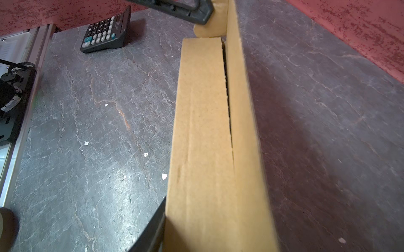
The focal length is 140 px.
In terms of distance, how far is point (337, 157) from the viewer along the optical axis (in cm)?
21.8

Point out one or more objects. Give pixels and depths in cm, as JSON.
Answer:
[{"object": "black calculator", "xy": [105, 33], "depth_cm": 37.6}]

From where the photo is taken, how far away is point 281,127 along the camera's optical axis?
0.809 feet

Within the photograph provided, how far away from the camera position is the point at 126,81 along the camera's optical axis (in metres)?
0.322

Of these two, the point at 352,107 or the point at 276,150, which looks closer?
the point at 276,150

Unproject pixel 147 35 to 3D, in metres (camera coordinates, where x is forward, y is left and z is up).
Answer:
(0.400, 0.147, 0.229)

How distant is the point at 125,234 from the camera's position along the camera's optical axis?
0.190 meters

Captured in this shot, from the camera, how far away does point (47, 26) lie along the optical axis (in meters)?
0.462

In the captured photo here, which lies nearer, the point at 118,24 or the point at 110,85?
the point at 110,85

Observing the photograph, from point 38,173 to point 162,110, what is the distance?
0.738ft

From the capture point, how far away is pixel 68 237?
0.632ft

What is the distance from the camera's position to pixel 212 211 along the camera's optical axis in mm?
70

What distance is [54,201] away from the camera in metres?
0.214

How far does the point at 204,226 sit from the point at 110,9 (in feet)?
2.187

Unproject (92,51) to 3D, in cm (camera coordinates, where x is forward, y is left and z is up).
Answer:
(37.6, 28.4, 17.5)

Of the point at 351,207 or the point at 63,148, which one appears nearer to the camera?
the point at 351,207

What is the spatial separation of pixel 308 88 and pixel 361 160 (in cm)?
13.9

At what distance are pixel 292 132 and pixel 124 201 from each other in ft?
0.937
